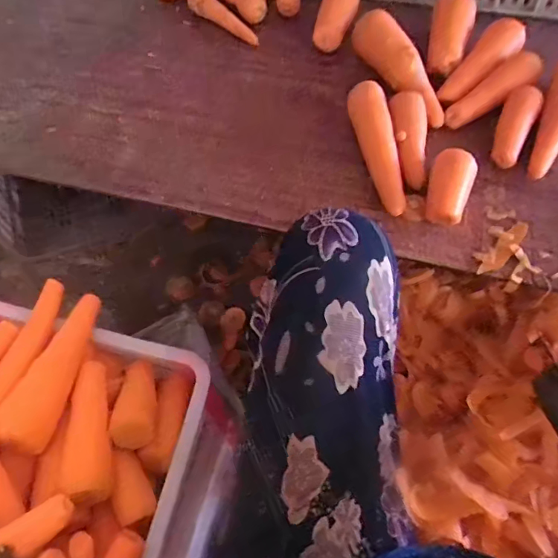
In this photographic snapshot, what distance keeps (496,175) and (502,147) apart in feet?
0.11

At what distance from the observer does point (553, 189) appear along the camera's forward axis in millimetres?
559

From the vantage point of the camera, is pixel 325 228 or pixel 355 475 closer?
pixel 355 475

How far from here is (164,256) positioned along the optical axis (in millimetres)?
932

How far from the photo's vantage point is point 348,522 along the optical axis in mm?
360

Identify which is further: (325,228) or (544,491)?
(544,491)

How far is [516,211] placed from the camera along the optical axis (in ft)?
1.78

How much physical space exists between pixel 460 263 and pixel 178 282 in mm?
579

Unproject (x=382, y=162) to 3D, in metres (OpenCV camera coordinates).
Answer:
(0.122, -0.138, 0.557)

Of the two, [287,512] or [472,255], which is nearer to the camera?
[287,512]

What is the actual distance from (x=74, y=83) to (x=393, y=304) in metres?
0.58

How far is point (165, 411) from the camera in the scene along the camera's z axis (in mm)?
551

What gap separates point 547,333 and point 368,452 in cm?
29.1

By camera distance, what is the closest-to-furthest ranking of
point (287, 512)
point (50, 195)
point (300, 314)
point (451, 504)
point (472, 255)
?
1. point (287, 512)
2. point (300, 314)
3. point (451, 504)
4. point (472, 255)
5. point (50, 195)

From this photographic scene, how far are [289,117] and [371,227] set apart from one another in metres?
0.28

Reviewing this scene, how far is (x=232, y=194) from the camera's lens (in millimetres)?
572

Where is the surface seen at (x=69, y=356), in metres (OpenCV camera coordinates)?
(-0.232, 0.086, 0.522)

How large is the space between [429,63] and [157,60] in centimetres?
40.5

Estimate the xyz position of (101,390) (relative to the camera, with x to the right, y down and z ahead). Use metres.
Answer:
(-0.194, 0.123, 0.517)

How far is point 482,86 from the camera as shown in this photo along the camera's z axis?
599 mm

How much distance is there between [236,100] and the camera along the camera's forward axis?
0.67m

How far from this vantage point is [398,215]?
0.54 m

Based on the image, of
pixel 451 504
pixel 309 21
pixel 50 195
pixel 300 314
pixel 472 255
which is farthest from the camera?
pixel 50 195
